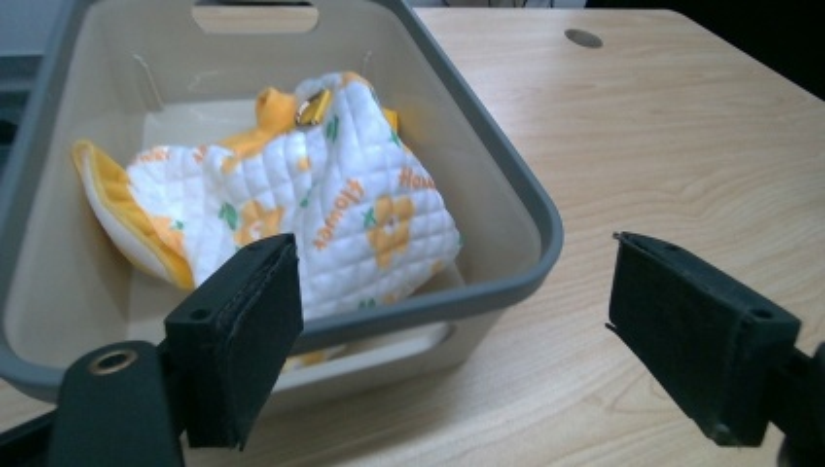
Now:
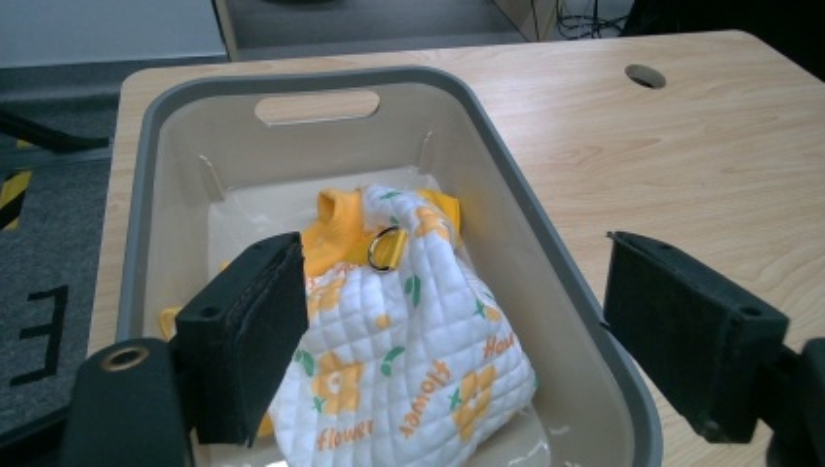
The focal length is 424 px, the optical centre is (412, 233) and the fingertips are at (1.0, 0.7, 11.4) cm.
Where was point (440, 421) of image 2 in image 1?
[354, 237]
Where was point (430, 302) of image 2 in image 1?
[347, 132]
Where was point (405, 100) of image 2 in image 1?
[344, 15]
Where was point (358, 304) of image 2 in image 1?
[281, 151]
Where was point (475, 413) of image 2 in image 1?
[393, 244]
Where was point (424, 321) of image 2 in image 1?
[340, 148]
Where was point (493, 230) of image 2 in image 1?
[431, 137]
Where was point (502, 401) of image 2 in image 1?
[424, 245]
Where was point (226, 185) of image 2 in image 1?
[165, 97]
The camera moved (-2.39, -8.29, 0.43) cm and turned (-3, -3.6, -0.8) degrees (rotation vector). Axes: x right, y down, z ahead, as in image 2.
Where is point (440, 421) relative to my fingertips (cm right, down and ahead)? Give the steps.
Same point in image 1: (354, 237)
Lens distortion: small
With the camera's turn undone = (354, 237) rotated by (3, 3.6, 0.8) degrees = (381, 214)
Shift in y = 214 - 421 = -207 px
Pixels from centre = 214 - 233 = -19 px
Depth = (focal length * move down - pixels from centre * move ahead) / shift = (424 * (-8.29) - (-19) * 0.43) / (-207) = (-3514.96 - (-8.17)) / (-207) = -3506.79 / (-207) = 16.9 cm
Right of the camera = (x - centre x) * depth / focal length = (440 - 412) * 16.9 / 424 = 1.1 cm
Down from the camera = (y - centre y) * depth / focal length = (421 - 233) * 16.9 / 424 = 7.5 cm
From the fingertips = (right, down, depth) - fingertips = (1.1, 7.5, 16.9) - (1.0, 0.7, 11.4) = (0.1, 6.8, 5.5) cm
If I closed now, would that point be between the fingertips? no
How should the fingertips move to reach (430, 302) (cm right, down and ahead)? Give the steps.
Same point in image 1: (347, 132)
Lens distortion: small
With the camera's turn undone = (347, 132) rotated by (3, 3.6, 0.8) degrees = (375, 108)
Shift in y = 108 - 302 = -194 px
Pixels from centre = 108 - 233 = -125 px
Depth = (focal length * move down - pixels from centre * move ahead) / shift = (424 * (-8.29) - (-125) * 0.43) / (-194) = (-3514.96 - (-53.75)) / (-194) = -3461.21 / (-194) = 17.8 cm
Right of the camera = (x - centre x) * depth / focal length = (430 - 412) * 17.8 / 424 = 0.8 cm
Down from the camera = (y - centre y) * depth / focal length = (302 - 233) * 17.8 / 424 = 2.9 cm
From the fingertips = (right, down, depth) - fingertips = (0.8, 2.9, 17.8) - (1.0, 0.7, 11.4) = (-0.2, 2.2, 6.4) cm
If I closed now, would that point be between the fingertips? no
